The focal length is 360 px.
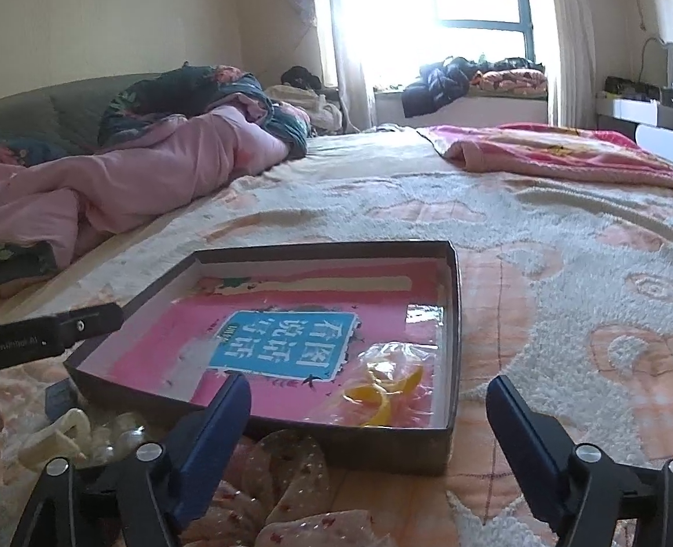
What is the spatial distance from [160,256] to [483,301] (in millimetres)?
480

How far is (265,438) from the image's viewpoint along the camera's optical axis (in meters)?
0.157

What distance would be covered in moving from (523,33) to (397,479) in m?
3.649

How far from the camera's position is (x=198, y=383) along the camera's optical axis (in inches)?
9.14

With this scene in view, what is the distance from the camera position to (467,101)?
236.8cm

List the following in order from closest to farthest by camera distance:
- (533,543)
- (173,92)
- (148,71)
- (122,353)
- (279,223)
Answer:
1. (533,543)
2. (122,353)
3. (279,223)
4. (173,92)
5. (148,71)

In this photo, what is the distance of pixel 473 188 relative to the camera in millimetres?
587

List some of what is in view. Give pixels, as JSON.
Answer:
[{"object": "red blanket", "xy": [558, 149]}]

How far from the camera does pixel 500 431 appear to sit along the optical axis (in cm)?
9.2

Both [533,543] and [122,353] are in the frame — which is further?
[122,353]

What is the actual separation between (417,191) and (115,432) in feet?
1.854

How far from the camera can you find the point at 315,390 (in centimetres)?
23.0

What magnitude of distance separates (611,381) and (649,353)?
0.179ft

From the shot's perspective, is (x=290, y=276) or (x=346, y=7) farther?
(x=346, y=7)

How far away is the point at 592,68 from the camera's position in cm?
187.3

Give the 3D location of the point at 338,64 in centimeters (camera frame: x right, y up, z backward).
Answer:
(-1.3, 153.4, -229.4)

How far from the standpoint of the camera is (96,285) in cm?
47.3

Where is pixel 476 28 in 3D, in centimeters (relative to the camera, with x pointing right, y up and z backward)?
(121.1, 227.0, -250.7)
